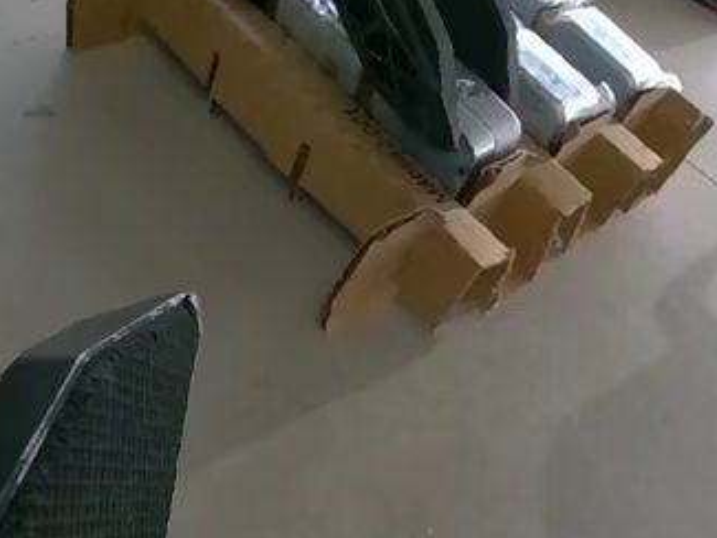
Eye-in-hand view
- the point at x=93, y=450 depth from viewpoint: 7 centimeters
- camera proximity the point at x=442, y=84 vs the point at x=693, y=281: the point at x=442, y=84
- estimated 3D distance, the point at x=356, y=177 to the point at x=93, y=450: 20 centimeters
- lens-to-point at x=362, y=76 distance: 26 centimeters
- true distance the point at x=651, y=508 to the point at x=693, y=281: 11 centimeters
